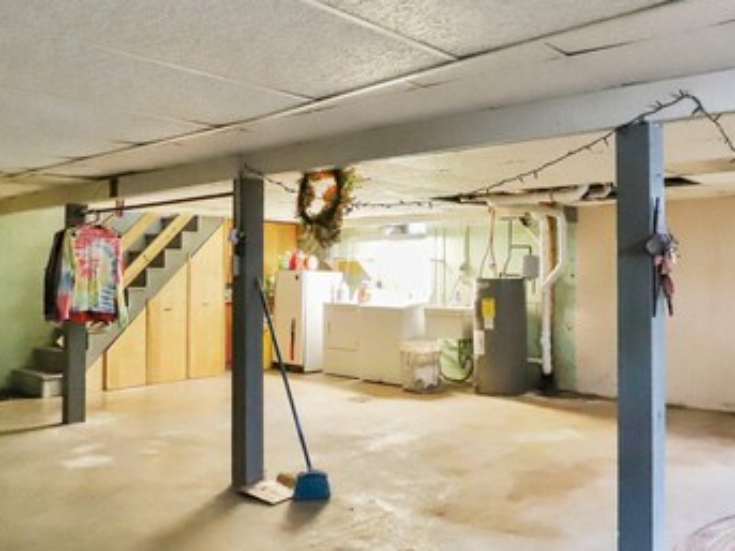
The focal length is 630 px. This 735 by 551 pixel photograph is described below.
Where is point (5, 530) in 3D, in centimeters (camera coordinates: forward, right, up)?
(367, -188, -134)

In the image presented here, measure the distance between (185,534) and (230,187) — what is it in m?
3.01

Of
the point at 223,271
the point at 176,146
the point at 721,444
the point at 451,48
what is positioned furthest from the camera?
the point at 223,271

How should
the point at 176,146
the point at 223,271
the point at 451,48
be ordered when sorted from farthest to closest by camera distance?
1. the point at 223,271
2. the point at 176,146
3. the point at 451,48

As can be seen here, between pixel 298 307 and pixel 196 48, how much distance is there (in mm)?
6623

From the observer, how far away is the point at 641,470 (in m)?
2.40

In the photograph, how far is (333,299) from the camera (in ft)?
29.3

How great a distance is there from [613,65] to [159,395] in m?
6.26

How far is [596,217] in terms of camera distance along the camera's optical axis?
6710 mm

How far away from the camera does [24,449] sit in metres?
5.27

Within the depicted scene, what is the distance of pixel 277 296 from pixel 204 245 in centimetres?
123

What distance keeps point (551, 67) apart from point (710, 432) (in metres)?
4.30

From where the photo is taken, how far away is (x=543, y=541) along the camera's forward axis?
3.19 m

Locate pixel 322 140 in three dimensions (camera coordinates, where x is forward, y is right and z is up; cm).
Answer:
(357, -23, 75)

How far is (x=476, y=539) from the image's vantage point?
326 cm

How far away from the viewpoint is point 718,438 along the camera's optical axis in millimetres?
4926

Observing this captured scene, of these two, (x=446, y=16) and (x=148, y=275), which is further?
(x=148, y=275)

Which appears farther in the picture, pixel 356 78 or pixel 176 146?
pixel 176 146

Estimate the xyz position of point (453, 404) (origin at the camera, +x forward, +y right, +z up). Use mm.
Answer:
(6454, 905, -1309)

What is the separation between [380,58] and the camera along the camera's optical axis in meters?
2.11

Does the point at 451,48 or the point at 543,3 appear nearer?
the point at 543,3

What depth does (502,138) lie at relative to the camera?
2745 millimetres

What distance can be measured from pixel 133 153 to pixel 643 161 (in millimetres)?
3087
